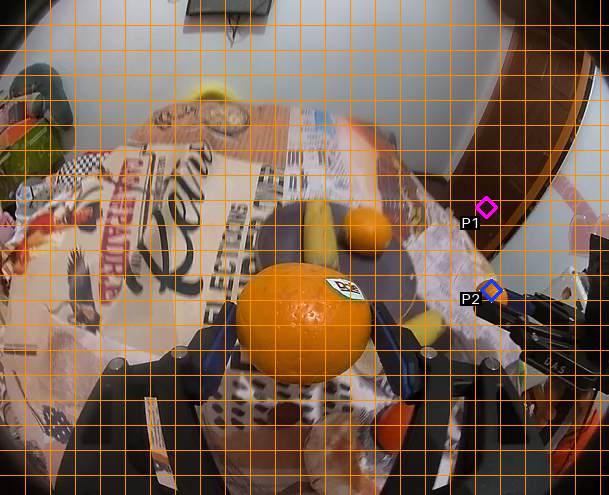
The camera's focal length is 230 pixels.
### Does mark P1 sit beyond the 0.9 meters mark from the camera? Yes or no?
Yes.

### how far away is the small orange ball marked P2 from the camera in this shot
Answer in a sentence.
The estimated depth of the small orange ball marked P2 from the camera is 0.156 meters.

